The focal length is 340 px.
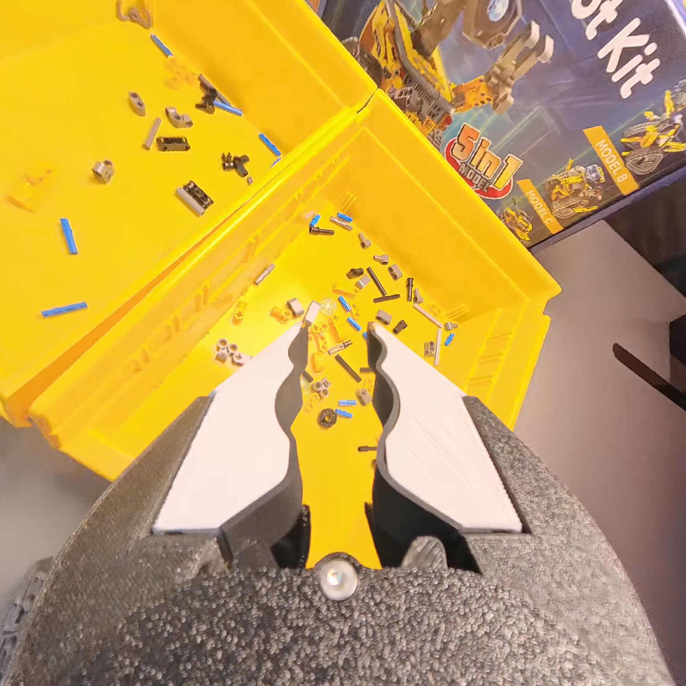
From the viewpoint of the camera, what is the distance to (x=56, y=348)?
0.432 ft

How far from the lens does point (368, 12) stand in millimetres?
263

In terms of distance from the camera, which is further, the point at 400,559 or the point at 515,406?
the point at 515,406

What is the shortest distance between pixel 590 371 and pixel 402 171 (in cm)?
28.1

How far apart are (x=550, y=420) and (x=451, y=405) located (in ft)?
0.935

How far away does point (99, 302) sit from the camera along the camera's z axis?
0.228 m

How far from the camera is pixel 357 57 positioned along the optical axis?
0.286 metres

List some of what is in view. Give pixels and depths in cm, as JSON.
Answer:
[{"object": "yellow bin", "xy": [454, 227], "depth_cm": 28.9}, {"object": "printed box", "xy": [550, 88], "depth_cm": 21.5}]

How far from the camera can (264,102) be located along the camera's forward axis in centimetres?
29.5

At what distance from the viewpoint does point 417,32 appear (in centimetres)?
24.8

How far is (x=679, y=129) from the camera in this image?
18.7 centimetres

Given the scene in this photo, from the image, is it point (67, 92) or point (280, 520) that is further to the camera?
point (67, 92)

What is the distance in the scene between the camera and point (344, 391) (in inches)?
11.21

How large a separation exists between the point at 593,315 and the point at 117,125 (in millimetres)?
481

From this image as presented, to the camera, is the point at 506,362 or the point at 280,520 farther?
the point at 506,362

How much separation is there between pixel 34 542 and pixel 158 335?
14.2 centimetres

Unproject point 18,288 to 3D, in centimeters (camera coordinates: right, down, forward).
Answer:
(-20.0, -3.3, 21.1)

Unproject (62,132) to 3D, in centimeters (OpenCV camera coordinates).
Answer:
(-19.5, -14.6, 24.5)
